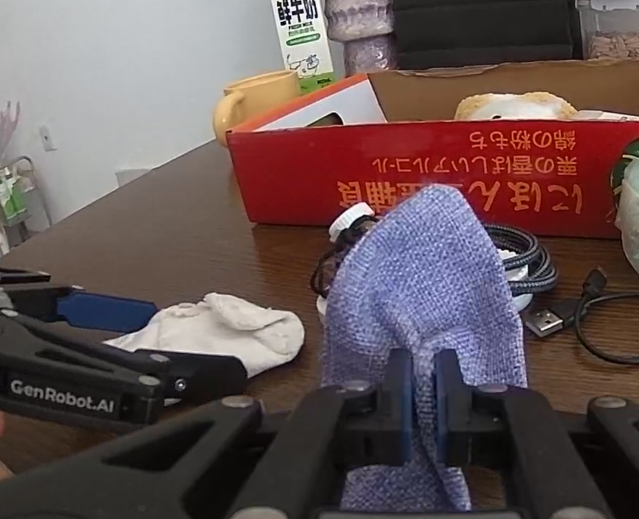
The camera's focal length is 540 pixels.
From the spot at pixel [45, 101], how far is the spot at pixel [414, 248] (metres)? 1.73 metres
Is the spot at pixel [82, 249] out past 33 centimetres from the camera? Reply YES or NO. YES
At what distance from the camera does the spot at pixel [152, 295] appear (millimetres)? 337 millimetres
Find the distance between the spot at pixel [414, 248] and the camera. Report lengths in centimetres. 15 centimetres
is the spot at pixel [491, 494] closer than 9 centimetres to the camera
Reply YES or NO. NO
